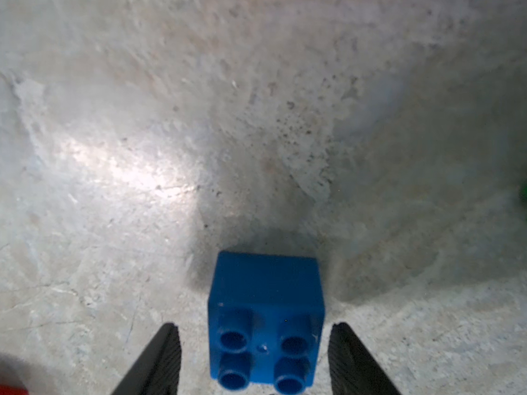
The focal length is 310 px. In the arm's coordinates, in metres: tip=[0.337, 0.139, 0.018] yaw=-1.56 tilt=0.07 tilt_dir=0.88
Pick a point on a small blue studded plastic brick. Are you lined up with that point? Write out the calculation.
Small blue studded plastic brick: at (265, 298)
Where the gripper would land: (249, 341)
Gap right in the image ≈ 0.004 m
Gap up in the image ≈ 0.018 m
Image right, in the arm's axes = (cos(yaw), sin(yaw)) = (cos(-1.56), sin(-1.56)) = (0.011, -1.000)
Image up, in the arm's axes = (-sin(yaw), cos(yaw)) = (1.000, 0.011)
Move = gap right × image right + gap up × image up = 0.004 × (0.011, -1.000) + 0.018 × (1.000, 0.011) = (0.018, -0.004) m
Goal = tip + move = (0.337, 0.139) + (0.018, -0.004) = (0.355, 0.135) m
Length of the move = √(0.018² + (-0.004)²) = 0.018 m
Lined up (within 0.02 m)? 0.018 < 0.02, so yes
